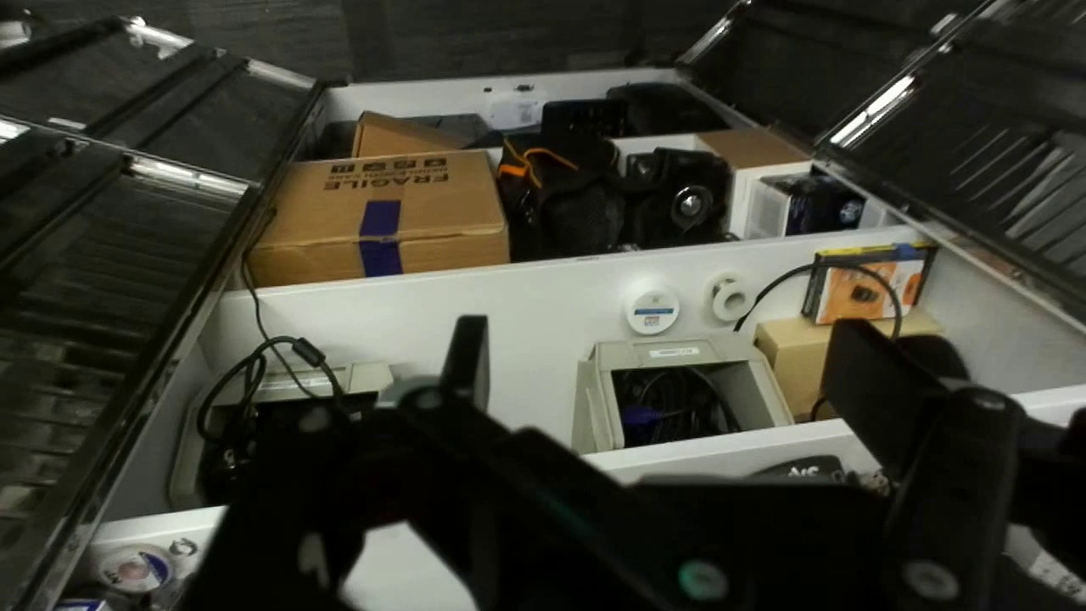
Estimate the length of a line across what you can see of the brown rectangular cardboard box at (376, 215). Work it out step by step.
Actual size ≈ 30.7 cm
Endpoints: (268, 226), (499, 204)
Size in the image = √((499 − 268)² + (226 − 204)²) = 232 px
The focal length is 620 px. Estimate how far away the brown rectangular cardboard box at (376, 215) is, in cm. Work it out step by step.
Depth = focal length × actual size ÷ size in the image = 620 × 30.7 ÷ 232 = 82.0 cm
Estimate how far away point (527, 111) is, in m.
1.46
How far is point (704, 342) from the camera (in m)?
0.77
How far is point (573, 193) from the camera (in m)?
0.90
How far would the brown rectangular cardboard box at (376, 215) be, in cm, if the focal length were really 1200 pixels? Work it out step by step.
Depth = focal length × actual size ÷ size in the image = 1200 × 30.7 ÷ 232 = 158.8 cm
